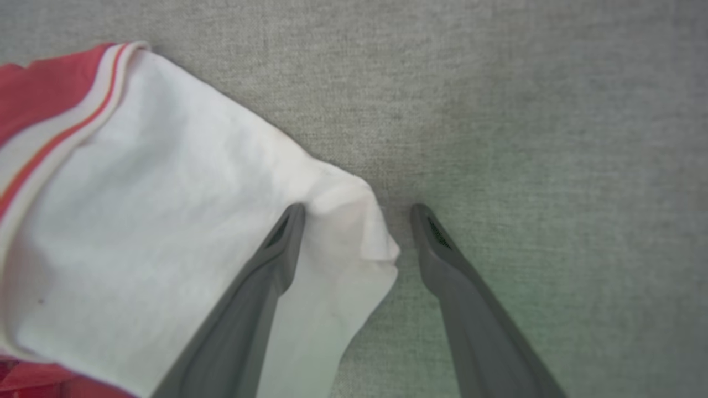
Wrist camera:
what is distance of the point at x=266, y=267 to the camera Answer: Approx. 78 millimetres
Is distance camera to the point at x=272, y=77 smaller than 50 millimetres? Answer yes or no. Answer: No
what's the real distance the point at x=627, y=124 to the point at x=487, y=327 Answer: Approx. 76 millimetres
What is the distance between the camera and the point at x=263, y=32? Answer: Approx. 88 millimetres
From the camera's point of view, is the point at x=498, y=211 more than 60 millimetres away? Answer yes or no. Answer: Yes
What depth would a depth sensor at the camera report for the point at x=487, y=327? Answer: Approx. 62 millimetres
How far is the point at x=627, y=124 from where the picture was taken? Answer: Approx. 79 millimetres
